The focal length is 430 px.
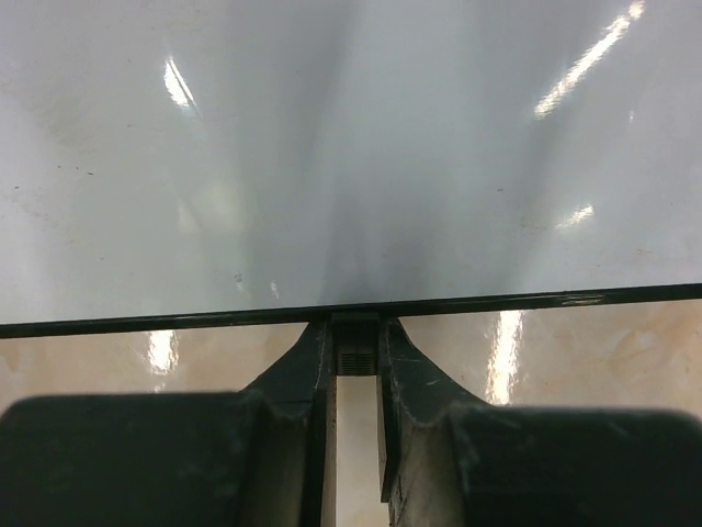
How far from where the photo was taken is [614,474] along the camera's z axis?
32 mm

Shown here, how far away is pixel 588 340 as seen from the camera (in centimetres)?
15.2

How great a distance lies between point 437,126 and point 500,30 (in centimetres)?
3.6

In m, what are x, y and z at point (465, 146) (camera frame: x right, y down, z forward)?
(0.036, -0.039, 0.141)

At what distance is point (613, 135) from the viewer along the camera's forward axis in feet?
0.462

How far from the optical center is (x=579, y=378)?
15.4 centimetres

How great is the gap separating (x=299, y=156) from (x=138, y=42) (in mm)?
63

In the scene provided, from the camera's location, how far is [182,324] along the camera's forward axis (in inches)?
5.96

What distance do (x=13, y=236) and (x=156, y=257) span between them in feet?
0.166

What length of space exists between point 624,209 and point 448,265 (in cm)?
6.3

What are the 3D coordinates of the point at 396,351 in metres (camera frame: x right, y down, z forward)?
(0.010, 0.022, 0.106)

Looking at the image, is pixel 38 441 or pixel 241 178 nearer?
pixel 38 441

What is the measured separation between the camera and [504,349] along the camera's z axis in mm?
152

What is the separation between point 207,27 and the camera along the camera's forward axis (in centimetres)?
13.5

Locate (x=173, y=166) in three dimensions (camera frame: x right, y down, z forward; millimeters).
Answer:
(-61, -33, 143)

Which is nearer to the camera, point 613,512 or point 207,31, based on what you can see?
point 613,512

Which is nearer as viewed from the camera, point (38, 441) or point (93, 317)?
point (38, 441)

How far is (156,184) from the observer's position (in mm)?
144

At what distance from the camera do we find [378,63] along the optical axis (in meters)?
0.137

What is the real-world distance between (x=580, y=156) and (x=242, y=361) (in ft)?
0.446

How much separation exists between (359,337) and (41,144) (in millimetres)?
124
